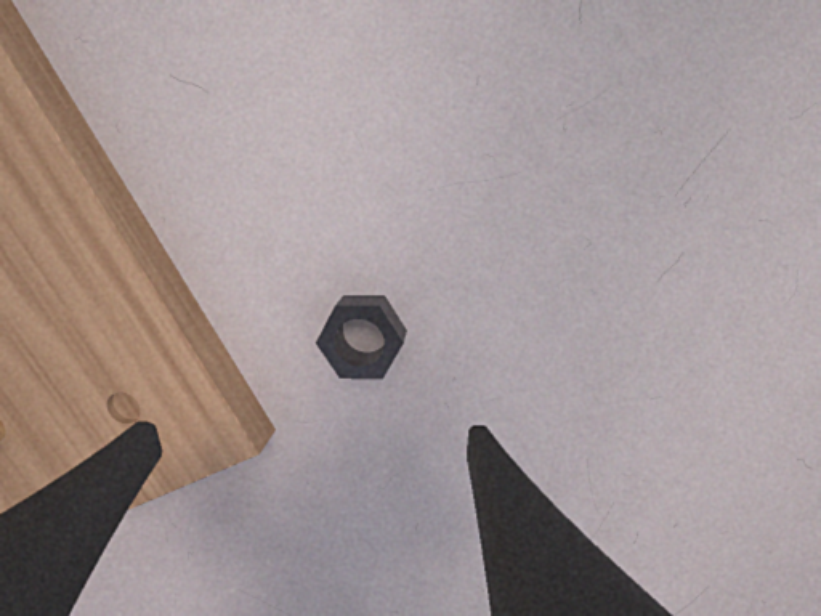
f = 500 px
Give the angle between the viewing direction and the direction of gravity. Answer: 17 deg
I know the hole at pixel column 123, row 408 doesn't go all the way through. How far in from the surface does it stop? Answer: 0.3 centimetres
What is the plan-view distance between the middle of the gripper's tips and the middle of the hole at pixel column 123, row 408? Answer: 8.9 centimetres
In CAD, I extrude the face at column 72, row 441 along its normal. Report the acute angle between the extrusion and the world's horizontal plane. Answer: 90 deg
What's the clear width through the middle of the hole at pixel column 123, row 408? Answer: 1.2 centimetres
